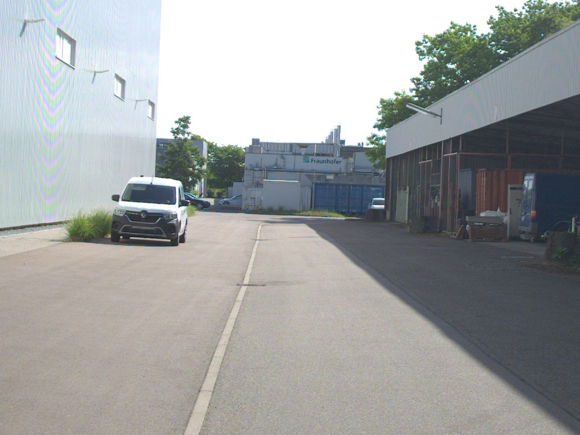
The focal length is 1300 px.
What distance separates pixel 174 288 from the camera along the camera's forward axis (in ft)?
66.8

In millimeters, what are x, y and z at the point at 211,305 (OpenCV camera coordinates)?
(-1080, 1200, 17874)

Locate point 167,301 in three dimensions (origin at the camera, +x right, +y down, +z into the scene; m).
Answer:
(-1.68, 1.15, 17.97)

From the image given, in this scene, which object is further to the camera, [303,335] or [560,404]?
[303,335]

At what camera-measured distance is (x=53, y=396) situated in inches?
371

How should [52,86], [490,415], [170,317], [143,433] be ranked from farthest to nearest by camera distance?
[52,86]
[170,317]
[490,415]
[143,433]

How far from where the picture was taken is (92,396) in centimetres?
961

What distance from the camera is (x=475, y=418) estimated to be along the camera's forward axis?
29.6 ft

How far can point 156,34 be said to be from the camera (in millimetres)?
71370

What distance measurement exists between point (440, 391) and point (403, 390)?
0.34 m

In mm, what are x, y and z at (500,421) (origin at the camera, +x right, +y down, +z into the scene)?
(1447, 1391, 8969)

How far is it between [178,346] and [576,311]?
7.02m

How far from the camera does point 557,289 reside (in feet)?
70.7

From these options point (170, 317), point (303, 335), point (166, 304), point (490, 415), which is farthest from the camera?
point (166, 304)

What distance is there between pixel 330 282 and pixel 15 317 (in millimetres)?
9505

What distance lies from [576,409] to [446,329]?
5.39 m

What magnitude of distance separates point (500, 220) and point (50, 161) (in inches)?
594

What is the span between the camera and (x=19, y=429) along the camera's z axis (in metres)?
8.17

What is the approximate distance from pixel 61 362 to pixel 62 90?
31.9m

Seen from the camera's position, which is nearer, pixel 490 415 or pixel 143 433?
pixel 143 433

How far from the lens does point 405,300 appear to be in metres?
19.0

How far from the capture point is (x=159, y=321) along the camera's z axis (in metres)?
15.1

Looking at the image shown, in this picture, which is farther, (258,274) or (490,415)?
(258,274)
